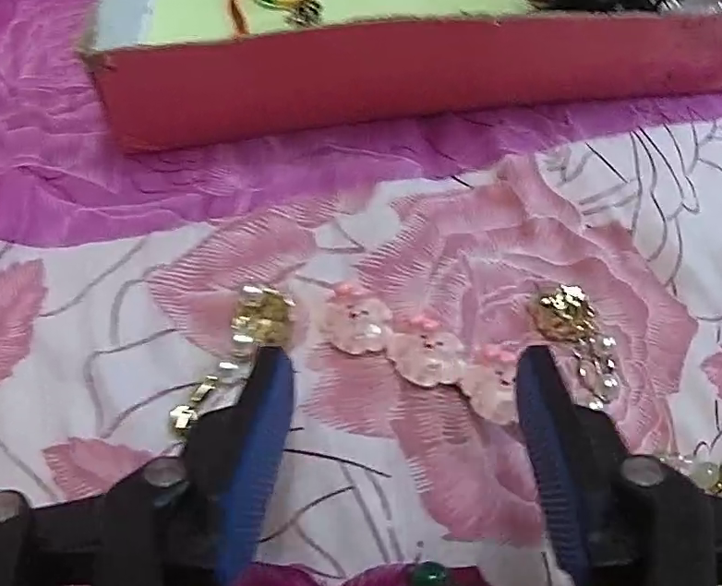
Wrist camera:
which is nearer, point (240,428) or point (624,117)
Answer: point (240,428)
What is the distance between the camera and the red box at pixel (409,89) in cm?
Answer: roughly 18.1 centimetres
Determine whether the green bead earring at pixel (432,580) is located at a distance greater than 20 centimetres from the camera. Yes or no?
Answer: no
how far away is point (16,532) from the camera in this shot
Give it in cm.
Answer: roughly 6.5 centimetres
